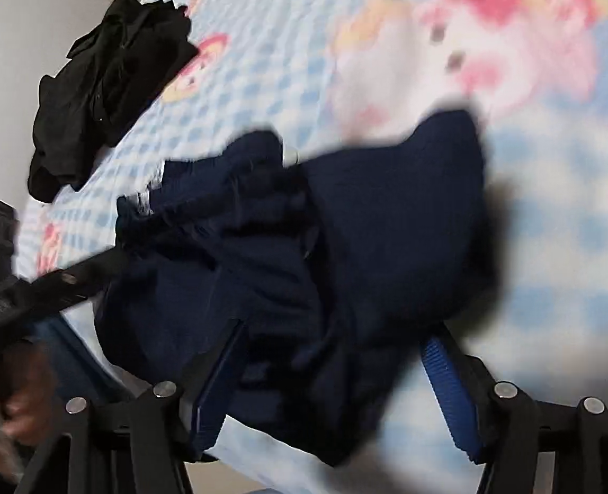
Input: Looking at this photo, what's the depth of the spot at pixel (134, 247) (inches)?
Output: approximately 6.5 inches
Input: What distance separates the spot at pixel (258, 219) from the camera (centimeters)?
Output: approximately 12.2 centimeters
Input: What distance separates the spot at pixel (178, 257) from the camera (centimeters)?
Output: approximately 15.7 centimeters
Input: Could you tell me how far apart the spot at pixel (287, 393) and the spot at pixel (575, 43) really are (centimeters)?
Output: approximately 21.7 centimeters
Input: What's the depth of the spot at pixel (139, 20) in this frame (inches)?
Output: approximately 16.1 inches
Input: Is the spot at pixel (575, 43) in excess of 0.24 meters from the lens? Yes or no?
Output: no
